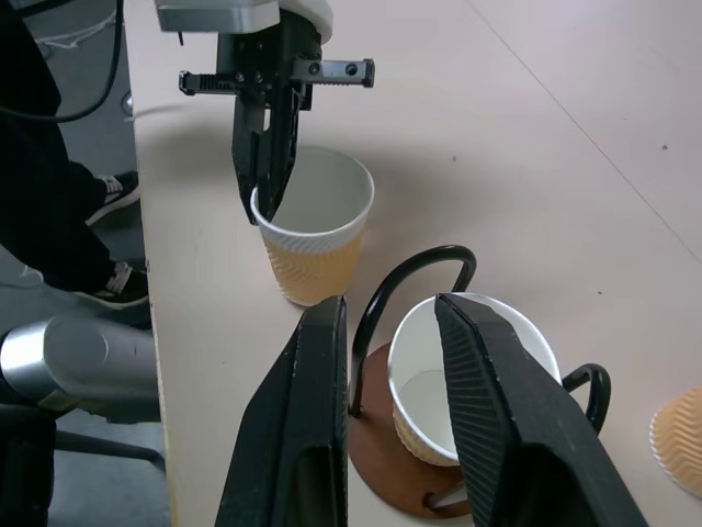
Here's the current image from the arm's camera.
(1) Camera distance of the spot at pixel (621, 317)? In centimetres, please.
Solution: Its depth is about 29.9 cm.
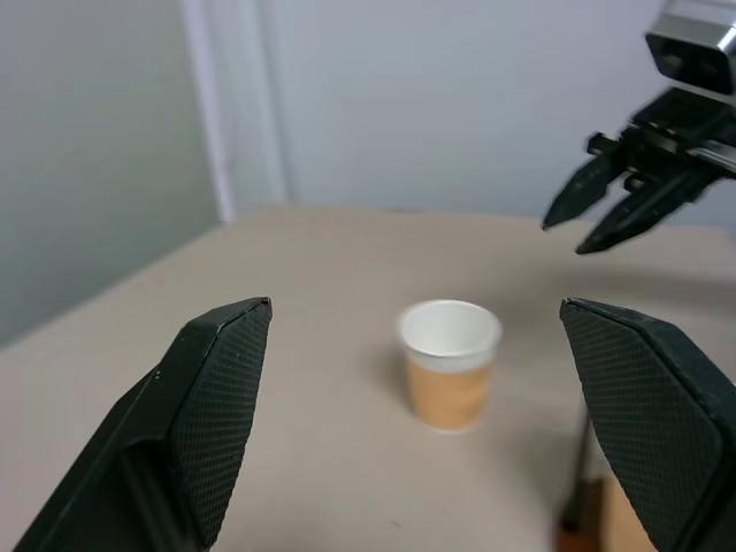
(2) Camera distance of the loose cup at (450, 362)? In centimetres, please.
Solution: Its depth is about 31.2 cm.
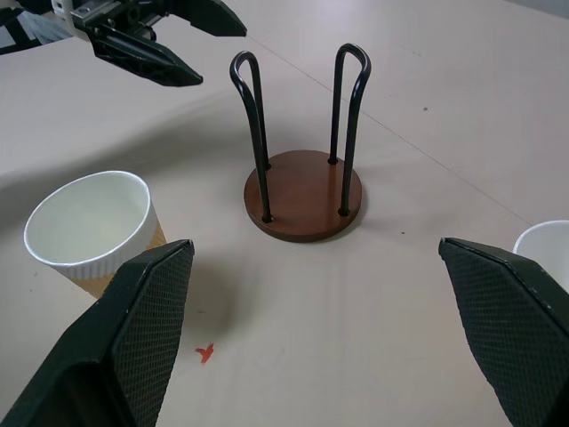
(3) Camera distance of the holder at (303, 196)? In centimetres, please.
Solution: Its depth is about 31.4 cm.
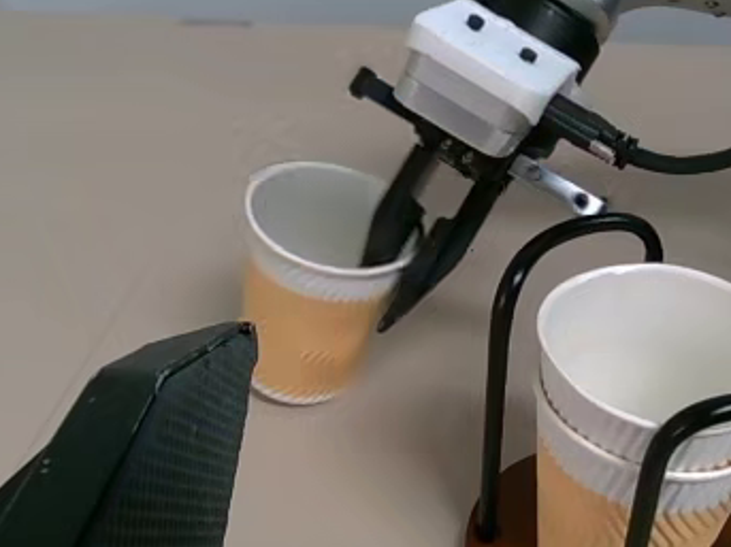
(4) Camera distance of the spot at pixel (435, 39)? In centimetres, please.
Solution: Its depth is about 26.5 cm.
